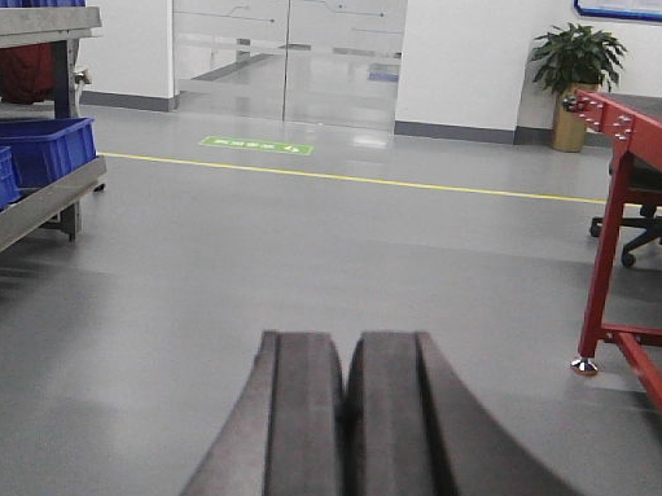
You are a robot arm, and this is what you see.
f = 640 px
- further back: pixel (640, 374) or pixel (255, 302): pixel (255, 302)
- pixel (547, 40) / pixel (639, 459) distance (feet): 13.0
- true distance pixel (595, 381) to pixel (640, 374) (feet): 0.6
